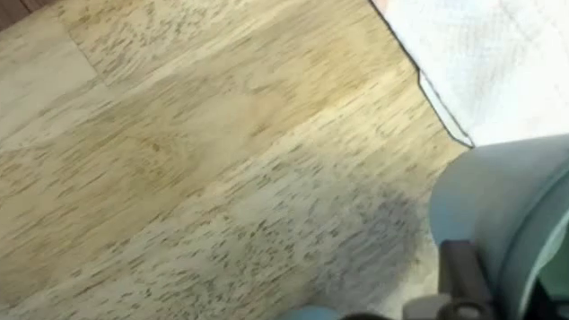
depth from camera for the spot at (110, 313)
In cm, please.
34.4
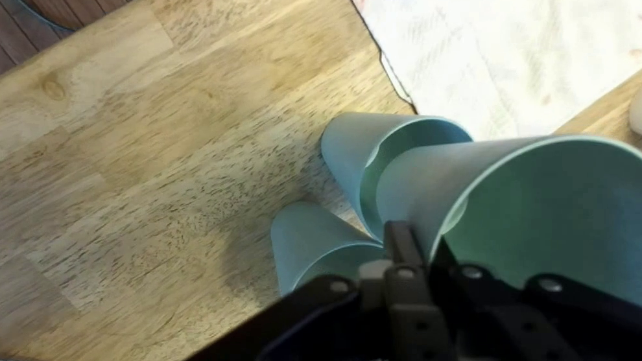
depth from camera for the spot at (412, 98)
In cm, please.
41.4
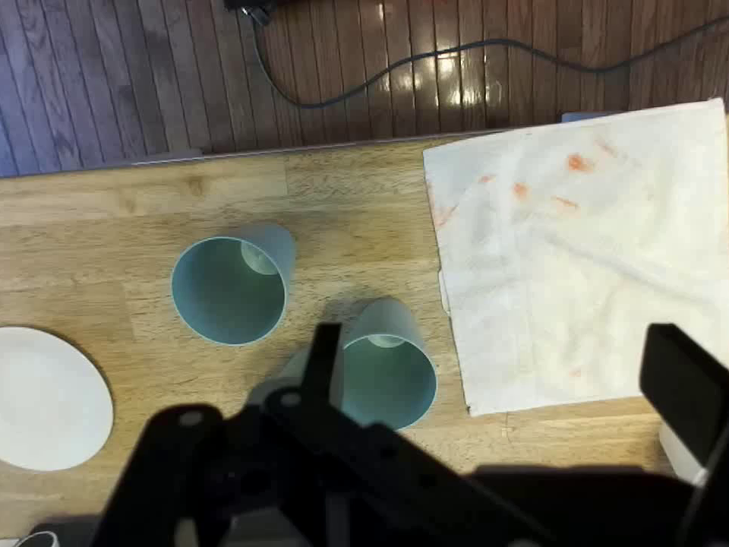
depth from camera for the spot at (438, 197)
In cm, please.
52.1
